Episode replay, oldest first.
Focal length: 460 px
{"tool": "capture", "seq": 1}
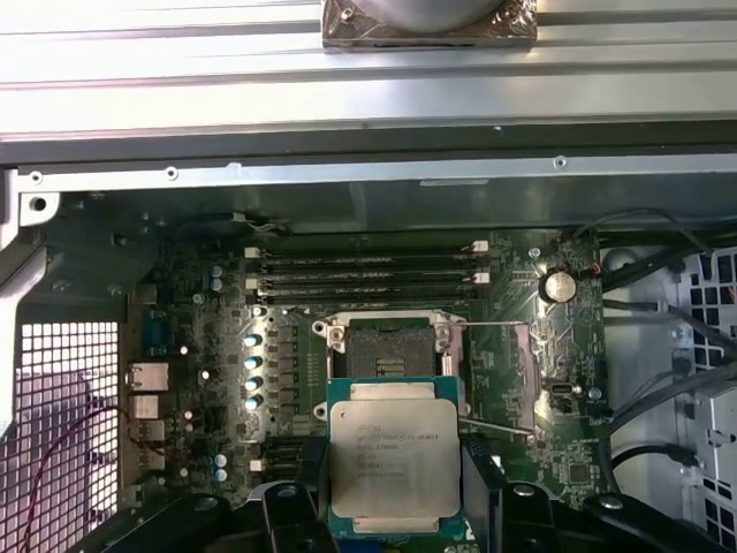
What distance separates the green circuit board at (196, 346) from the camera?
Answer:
about 307 millimeters
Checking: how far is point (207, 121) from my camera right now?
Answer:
about 328 millimeters
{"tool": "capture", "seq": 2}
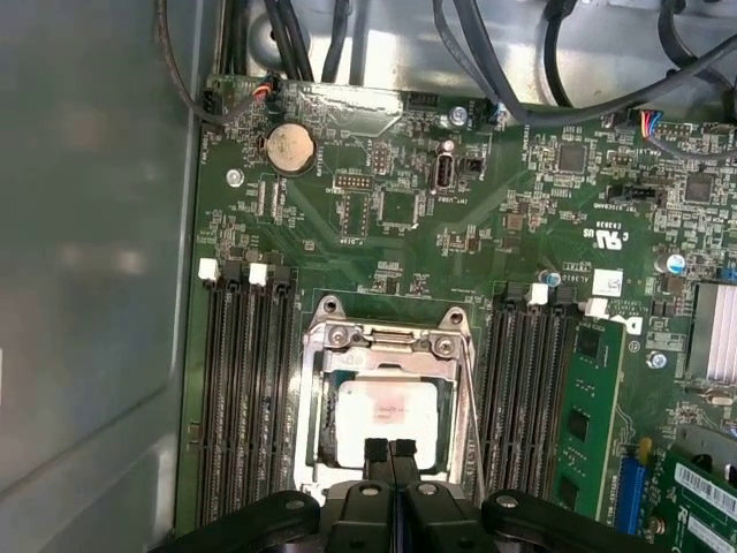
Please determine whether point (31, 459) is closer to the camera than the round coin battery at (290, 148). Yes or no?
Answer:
yes
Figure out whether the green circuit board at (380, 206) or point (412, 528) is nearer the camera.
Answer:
point (412, 528)
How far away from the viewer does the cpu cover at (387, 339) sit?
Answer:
about 198 millimeters
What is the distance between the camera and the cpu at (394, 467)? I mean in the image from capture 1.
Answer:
about 151 millimeters
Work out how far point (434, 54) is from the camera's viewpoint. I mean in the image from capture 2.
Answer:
about 210 millimeters
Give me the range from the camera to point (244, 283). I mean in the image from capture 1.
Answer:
about 309 millimeters
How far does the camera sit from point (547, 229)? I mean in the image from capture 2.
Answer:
about 201 millimeters
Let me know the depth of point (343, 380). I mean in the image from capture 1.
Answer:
about 160 millimeters
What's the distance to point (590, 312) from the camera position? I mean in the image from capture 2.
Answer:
about 182 millimeters
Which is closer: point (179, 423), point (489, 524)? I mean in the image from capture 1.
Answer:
point (489, 524)
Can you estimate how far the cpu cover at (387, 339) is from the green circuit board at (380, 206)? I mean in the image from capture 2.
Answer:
about 58 millimeters
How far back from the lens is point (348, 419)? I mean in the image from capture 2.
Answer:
about 197 millimeters
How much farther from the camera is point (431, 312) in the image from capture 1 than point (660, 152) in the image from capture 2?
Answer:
104 millimeters
